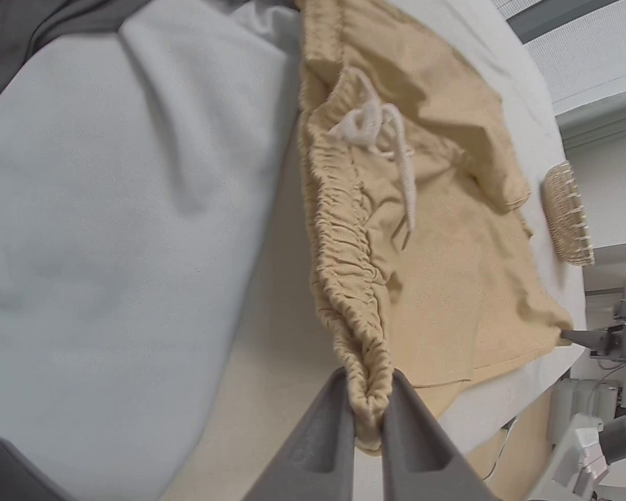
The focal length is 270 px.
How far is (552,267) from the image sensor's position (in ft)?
1.45

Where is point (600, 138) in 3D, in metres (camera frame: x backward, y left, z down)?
(-1.051, -1.911, -0.737)

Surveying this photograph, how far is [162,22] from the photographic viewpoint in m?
0.11

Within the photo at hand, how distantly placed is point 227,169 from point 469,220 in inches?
10.03

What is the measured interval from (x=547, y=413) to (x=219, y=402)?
9.220 feet

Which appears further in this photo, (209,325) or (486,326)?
(486,326)

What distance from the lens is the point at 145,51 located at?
107 millimetres

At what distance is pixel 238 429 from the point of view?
0.461 ft

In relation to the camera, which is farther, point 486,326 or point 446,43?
point 446,43

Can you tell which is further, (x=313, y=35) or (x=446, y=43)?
(x=446, y=43)

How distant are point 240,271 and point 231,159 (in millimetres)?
64

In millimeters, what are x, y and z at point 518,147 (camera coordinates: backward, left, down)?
(-425, -422, -211)

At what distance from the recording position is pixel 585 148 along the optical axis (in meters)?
1.19

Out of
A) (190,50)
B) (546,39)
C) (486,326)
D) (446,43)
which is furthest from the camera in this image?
(546,39)

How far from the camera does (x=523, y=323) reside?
302 millimetres

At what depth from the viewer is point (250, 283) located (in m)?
0.15

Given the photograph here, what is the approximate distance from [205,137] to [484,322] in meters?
0.32

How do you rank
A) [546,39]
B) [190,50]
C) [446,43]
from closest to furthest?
[190,50], [446,43], [546,39]

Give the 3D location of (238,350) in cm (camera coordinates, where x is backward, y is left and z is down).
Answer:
(-14.8, 4.3, 5.7)

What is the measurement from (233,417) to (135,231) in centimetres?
11.1

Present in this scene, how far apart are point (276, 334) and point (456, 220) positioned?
0.691 ft

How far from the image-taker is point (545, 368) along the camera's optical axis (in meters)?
0.41

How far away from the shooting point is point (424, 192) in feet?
0.73
